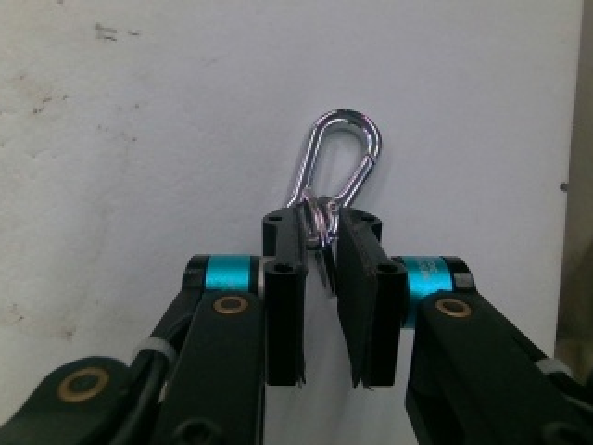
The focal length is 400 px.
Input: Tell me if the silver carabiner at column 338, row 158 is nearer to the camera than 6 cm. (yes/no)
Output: no
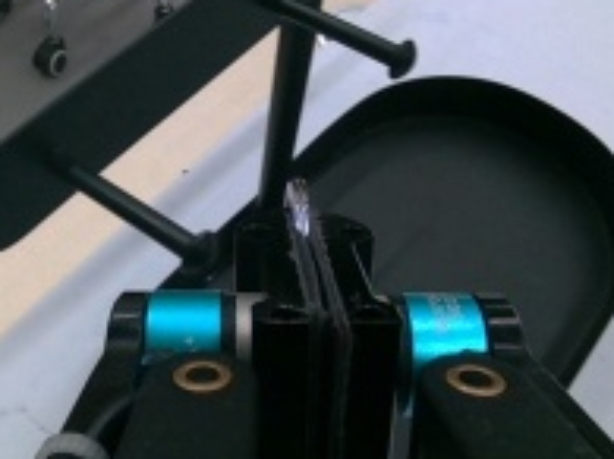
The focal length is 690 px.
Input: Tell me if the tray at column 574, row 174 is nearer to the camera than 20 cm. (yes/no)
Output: no
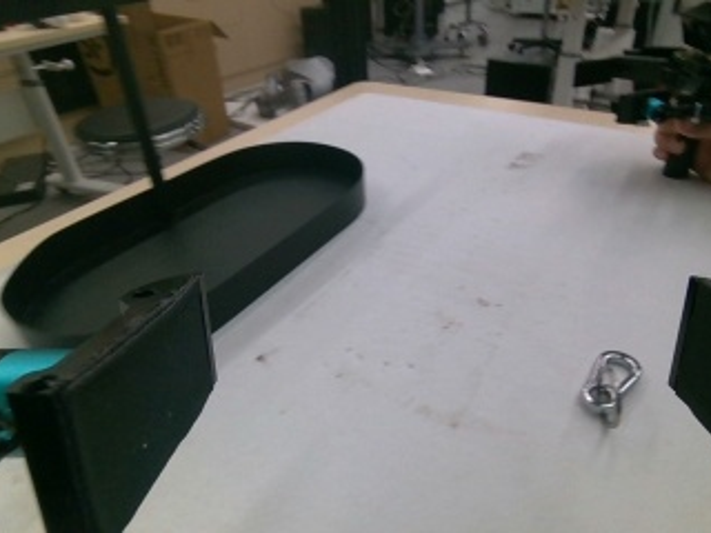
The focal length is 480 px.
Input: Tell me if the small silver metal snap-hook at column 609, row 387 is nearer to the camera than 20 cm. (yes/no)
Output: no
